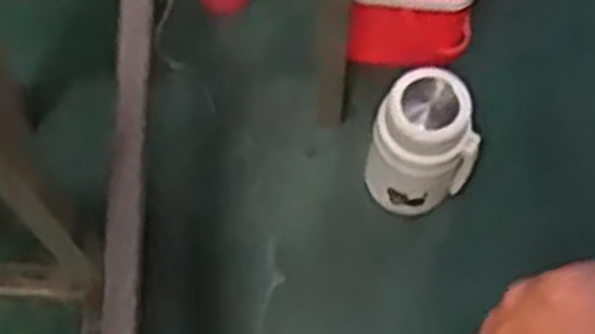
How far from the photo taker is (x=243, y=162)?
49.89 inches

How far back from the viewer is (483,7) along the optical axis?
4.356ft

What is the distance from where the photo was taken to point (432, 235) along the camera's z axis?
1.275m

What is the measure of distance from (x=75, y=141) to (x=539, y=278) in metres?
0.925

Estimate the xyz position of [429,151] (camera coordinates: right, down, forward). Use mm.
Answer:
(136, -16, 1134)

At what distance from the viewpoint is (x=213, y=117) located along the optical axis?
50.92 inches

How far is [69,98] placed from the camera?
131.4cm

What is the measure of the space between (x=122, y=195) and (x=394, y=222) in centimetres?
44.3

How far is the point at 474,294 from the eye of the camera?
1264 millimetres

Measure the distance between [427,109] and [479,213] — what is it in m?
0.237

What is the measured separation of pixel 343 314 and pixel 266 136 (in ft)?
0.734

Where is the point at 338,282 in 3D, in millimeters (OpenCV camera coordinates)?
(46, 129, 1226)

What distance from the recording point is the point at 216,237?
1247 millimetres

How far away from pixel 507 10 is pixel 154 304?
550 mm

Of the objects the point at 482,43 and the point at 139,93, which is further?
the point at 482,43

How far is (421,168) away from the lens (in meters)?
1.165

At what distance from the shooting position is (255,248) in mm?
1235

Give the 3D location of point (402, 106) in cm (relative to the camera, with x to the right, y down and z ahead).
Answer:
(10.5, -6.1, 109.8)

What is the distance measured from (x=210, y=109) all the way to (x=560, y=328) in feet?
3.021

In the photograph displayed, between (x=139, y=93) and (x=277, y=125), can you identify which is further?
(x=277, y=125)

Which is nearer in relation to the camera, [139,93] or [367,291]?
[139,93]
